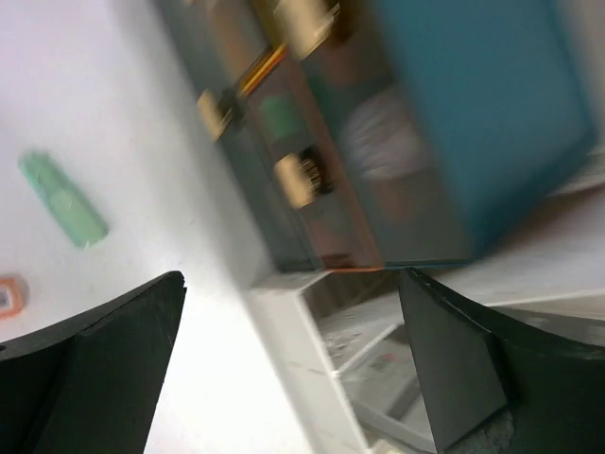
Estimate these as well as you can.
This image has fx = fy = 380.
Tell me if the box @ 389,132 is further right than the fingers.
1. No
2. Yes
Answer:
2
How far past the fingertips, in the pointing direction, is the box @ 389,132?
1. 265 millimetres
2. 95 millimetres
3. 188 millimetres
4. 133 millimetres
Answer:
2
